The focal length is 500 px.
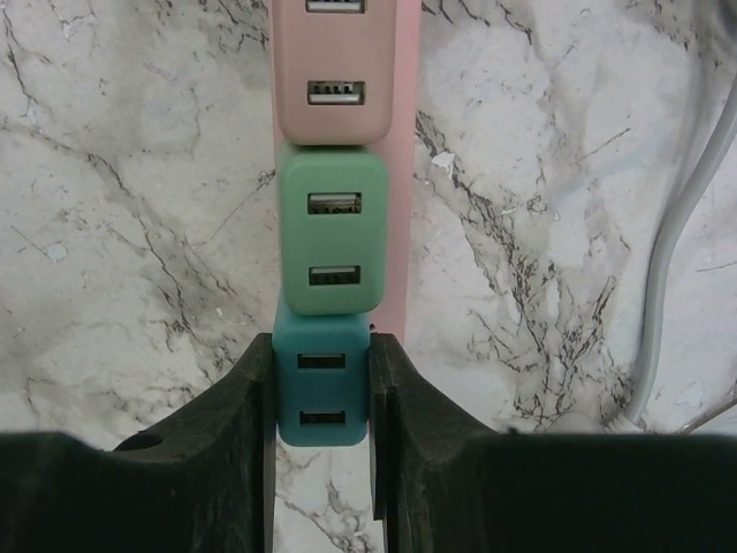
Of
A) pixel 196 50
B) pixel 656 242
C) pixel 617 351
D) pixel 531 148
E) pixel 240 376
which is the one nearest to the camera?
pixel 240 376

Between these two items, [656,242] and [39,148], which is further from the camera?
[656,242]

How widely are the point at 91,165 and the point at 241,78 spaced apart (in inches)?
2.41

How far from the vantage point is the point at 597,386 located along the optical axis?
0.240 m

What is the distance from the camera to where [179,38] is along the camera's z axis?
16.2 centimetres

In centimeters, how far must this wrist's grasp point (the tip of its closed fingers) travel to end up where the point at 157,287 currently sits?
8.4

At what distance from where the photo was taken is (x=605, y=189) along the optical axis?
203mm

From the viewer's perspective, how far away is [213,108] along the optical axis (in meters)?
0.171

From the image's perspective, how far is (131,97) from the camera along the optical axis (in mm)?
166

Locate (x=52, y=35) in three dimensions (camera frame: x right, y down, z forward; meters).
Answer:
(-0.102, -0.078, 0.156)

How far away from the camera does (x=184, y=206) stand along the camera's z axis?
0.597 feet

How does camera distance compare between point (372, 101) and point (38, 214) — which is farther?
point (38, 214)

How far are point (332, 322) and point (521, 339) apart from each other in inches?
4.89

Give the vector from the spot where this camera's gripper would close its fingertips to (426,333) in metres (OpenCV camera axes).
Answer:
(0.037, 0.005, 0.068)

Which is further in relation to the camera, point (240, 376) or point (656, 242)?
point (656, 242)

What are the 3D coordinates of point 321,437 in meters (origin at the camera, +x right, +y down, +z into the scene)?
(-0.013, 0.044, 0.136)

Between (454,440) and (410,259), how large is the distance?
0.134 meters

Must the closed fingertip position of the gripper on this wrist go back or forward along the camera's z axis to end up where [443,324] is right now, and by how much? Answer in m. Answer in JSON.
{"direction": "forward", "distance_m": 0.067}

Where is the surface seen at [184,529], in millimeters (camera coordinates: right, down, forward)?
(-21, 29, 55)

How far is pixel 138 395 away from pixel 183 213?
0.083 meters

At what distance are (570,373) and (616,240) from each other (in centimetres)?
6.5

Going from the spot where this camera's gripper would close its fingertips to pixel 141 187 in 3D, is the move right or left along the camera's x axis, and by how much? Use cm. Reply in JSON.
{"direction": "left", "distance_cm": 7.0}

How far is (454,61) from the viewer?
17.7 centimetres

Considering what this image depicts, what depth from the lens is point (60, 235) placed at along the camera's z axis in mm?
179

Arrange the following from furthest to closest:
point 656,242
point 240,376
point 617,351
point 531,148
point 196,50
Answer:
1. point 617,351
2. point 656,242
3. point 531,148
4. point 196,50
5. point 240,376

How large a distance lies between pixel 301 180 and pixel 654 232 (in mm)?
169

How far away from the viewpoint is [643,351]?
232 millimetres
